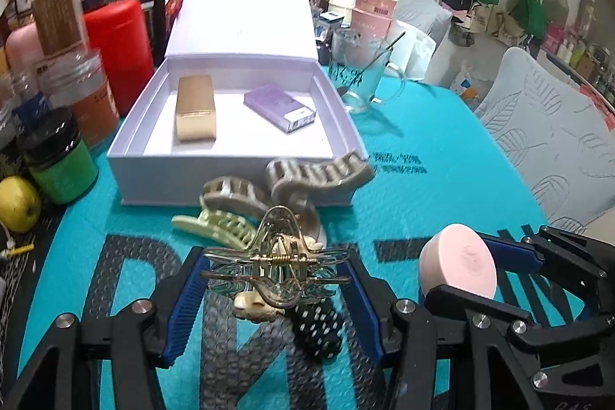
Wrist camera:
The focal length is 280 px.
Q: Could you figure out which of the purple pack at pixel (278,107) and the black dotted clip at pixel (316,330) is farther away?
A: purple pack
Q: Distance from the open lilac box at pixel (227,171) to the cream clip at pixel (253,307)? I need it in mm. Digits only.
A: 138
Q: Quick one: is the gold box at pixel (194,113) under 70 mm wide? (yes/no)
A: yes
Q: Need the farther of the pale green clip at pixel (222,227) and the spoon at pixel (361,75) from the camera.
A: spoon
